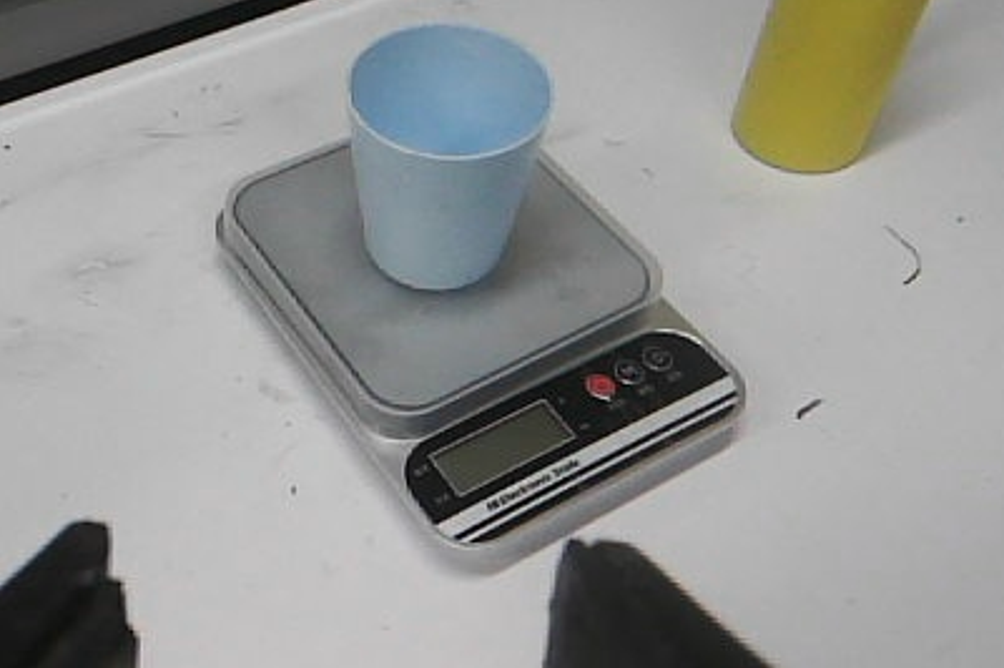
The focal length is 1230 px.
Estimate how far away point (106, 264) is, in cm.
55.1
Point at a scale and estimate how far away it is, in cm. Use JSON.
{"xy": [523, 400], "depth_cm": 47.6}
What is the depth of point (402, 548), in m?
0.458
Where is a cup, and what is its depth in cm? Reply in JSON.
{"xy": [450, 101], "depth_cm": 48.3}
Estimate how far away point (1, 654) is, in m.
0.090
